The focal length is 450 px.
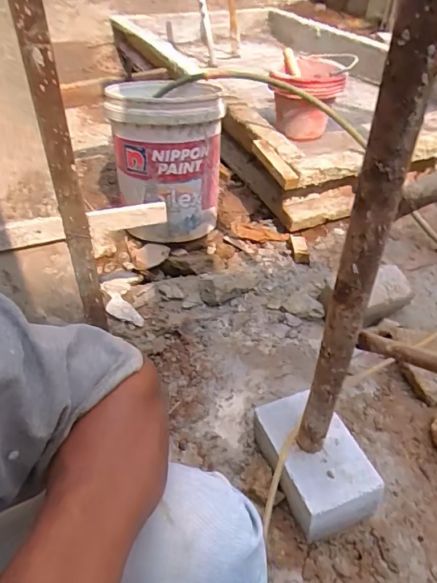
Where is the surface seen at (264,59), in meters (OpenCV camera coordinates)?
(0.266, -1.326, 2.546)

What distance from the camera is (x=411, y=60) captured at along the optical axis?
13.78 inches

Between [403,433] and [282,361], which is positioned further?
[282,361]

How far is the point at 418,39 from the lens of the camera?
334 mm

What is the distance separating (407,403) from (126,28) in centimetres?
218.7

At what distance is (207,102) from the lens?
101.0cm

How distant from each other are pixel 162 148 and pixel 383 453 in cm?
79.3

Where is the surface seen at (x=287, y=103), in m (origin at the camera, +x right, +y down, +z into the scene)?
(0.244, -0.667, 1.580)

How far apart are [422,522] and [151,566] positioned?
60.2 centimetres

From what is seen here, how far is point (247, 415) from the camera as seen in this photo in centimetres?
87.3

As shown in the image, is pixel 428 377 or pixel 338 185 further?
pixel 338 185

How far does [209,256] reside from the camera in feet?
4.01

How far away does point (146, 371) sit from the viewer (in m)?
0.35

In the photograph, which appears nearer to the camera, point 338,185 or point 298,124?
point 338,185

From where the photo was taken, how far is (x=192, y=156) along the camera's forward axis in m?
1.07

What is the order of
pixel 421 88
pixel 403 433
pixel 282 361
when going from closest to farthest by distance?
pixel 421 88 → pixel 403 433 → pixel 282 361

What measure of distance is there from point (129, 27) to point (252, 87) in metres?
0.72

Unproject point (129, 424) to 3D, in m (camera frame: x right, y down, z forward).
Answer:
(-0.062, 0.093, 0.310)

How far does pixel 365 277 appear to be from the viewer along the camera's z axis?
481mm

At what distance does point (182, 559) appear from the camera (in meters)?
0.28

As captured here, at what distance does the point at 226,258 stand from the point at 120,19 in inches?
68.48

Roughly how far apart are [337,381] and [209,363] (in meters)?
0.41

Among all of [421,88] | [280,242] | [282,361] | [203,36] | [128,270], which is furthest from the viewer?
[203,36]
